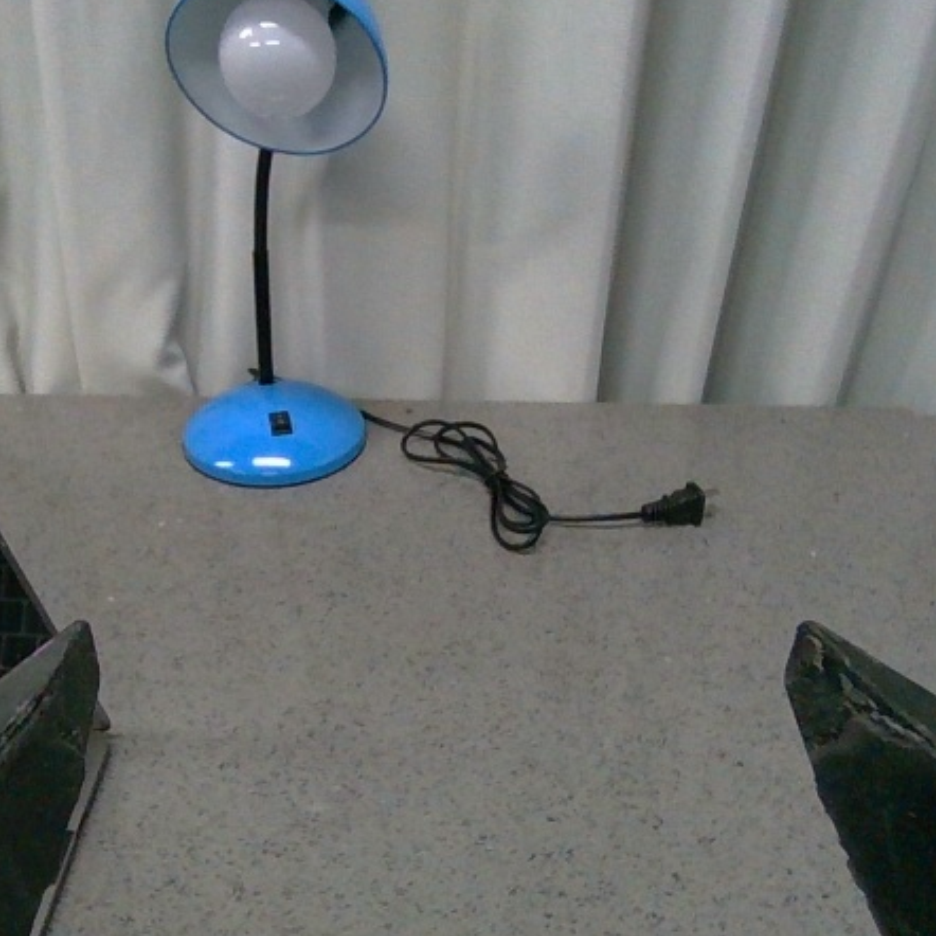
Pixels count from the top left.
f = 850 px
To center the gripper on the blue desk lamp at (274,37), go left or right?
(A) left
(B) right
(A) left

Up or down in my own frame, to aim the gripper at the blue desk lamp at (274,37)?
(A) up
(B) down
(A) up

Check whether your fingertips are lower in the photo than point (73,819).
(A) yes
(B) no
(B) no

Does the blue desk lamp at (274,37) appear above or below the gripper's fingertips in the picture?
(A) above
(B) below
(A) above

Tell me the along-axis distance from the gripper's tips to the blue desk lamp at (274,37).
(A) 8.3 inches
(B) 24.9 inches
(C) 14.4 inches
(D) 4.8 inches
(C) 14.4 inches

